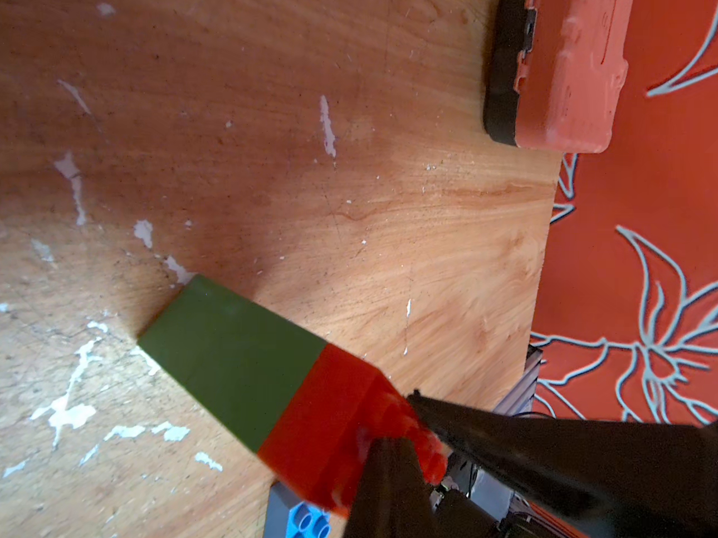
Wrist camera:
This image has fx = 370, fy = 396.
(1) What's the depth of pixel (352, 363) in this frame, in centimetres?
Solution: That's 10.8 centimetres.
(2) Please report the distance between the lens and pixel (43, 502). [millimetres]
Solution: 140 millimetres.
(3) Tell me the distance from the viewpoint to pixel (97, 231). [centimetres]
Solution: That's 12.8 centimetres.
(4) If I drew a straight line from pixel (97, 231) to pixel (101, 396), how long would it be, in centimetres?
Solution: Around 5.6 centimetres, point to point.
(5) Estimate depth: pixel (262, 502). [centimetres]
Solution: Its depth is about 21.4 centimetres.
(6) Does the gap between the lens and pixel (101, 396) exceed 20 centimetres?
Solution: nope
